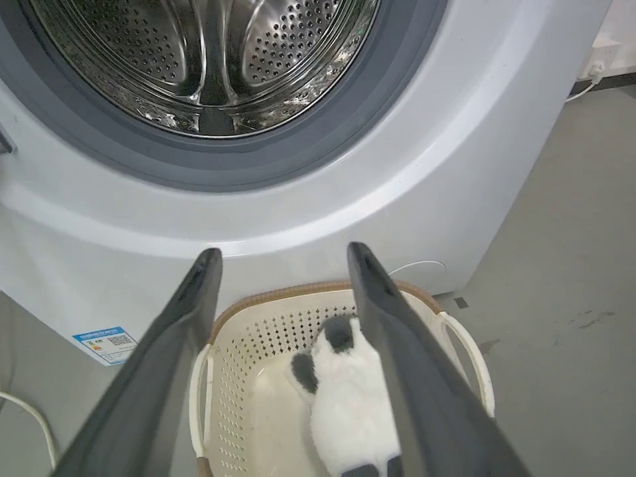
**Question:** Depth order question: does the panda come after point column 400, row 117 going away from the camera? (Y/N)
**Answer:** Y

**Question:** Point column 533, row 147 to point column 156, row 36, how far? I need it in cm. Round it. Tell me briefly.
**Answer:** Approximately 57 centimetres.

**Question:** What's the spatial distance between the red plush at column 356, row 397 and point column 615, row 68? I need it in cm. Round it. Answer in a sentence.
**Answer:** There isn't a red plush in this view.

